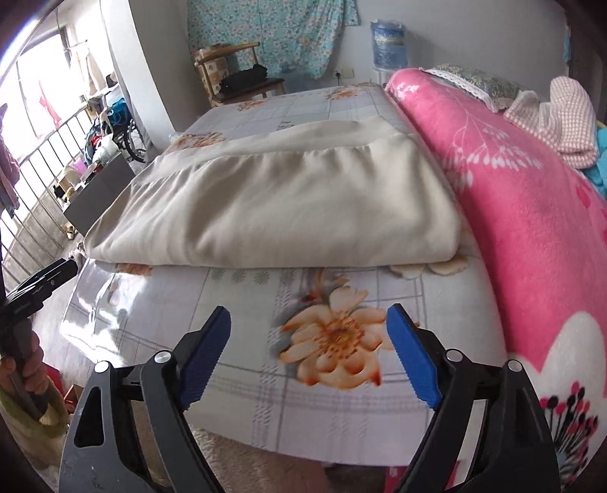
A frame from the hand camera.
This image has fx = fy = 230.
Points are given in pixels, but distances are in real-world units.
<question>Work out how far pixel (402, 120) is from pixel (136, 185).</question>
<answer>approx 50.4 cm</answer>
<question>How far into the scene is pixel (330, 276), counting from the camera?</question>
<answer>Roughly 19.9 cm from the viewpoint.</answer>
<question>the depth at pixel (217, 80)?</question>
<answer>Looks like 131.8 cm.</answer>
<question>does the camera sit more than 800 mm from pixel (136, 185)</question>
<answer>No.</answer>
